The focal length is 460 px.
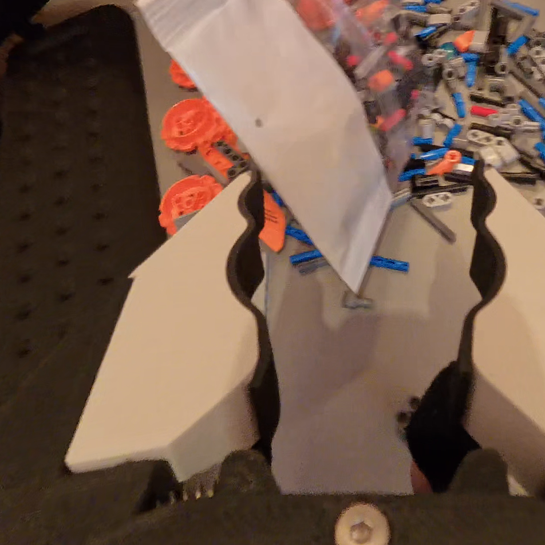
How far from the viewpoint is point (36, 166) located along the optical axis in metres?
0.326

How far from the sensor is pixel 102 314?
3.57 inches

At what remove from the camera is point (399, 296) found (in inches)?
8.92

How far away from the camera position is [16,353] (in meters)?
0.278

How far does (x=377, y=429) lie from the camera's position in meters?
0.212

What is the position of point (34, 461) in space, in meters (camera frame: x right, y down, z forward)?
(-0.029, 0.023, 0.071)

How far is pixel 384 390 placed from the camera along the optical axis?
0.216 meters

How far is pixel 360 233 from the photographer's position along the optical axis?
0.622 ft

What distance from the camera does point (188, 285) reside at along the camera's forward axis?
94mm

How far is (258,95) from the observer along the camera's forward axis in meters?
0.145
